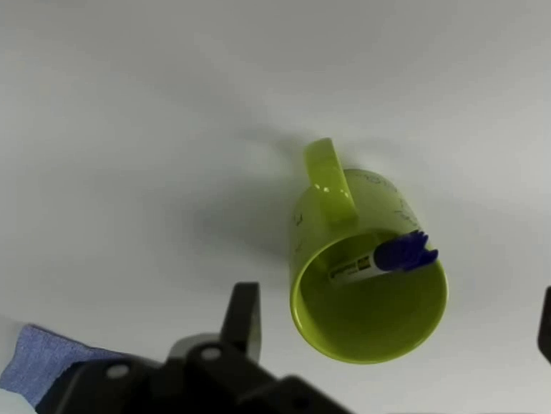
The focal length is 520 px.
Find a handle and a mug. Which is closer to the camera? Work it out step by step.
Handle: at (323, 165), depth ~ 27.4 cm
Mug: at (368, 319), depth ~ 33.5 cm
Comparison: 27.4 < 33.5
Closer to the camera: handle
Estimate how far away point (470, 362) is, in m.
0.44
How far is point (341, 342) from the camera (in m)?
0.31
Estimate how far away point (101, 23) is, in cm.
30.7
